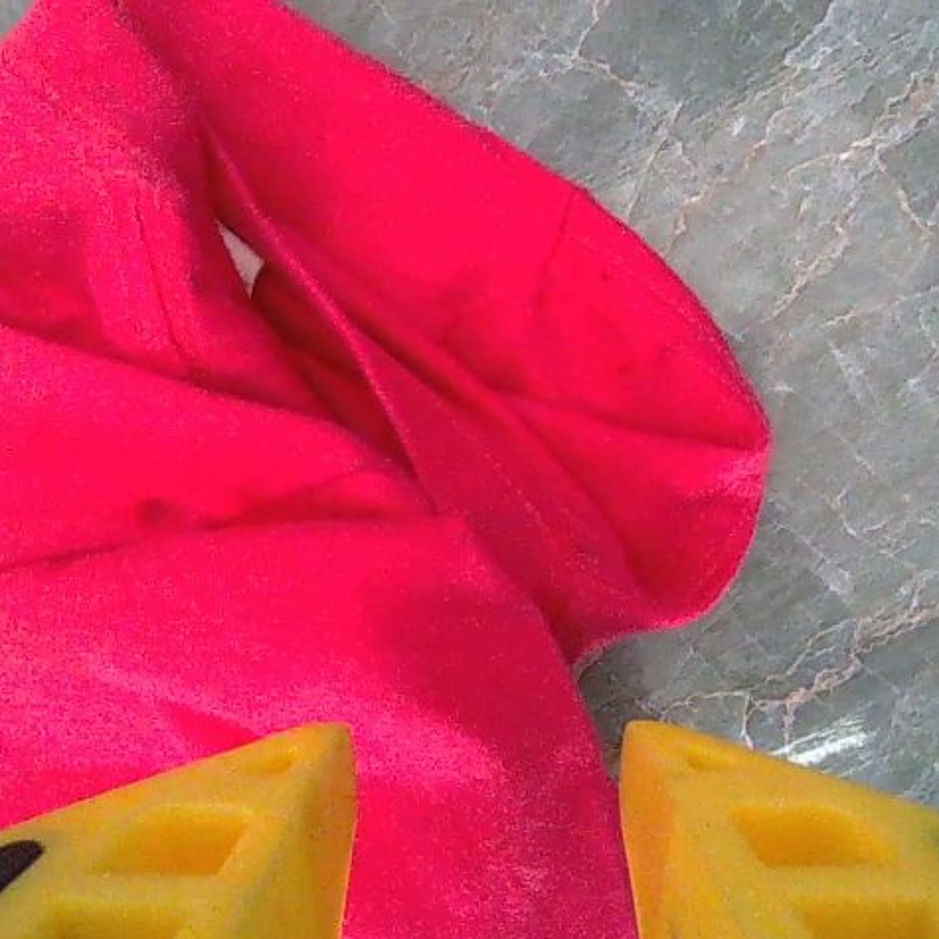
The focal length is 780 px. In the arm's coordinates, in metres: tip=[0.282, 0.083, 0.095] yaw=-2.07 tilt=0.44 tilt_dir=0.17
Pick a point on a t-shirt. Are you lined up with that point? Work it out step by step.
T-shirt: at (240, 514)
Where the gripper would land: (567, 626)
Offset right in the image ≈ -0.057 m
Offset up in the image ≈ 0.021 m
Image right, in the arm's axes = (cos(yaw), sin(yaw)) = (cos(-2.07), sin(-2.07)) = (-0.479, -0.878)
Image up, in the arm's axes = (-sin(yaw), cos(yaw)) = (0.878, -0.479)
Move = offset right × image right + offset up × image up = -0.057 × (-0.479, -0.878) + 0.021 × (0.878, -0.479) = (0.046, 0.040) m
Target = tip + move = (0.282, 0.083) + (0.046, 0.040) = (0.328, 0.123) m
Distance to move = √(0.046² + 0.040²) = 0.061 m
Lined up (within 0.02 m)? 0.061 ≥ 0.02, so no
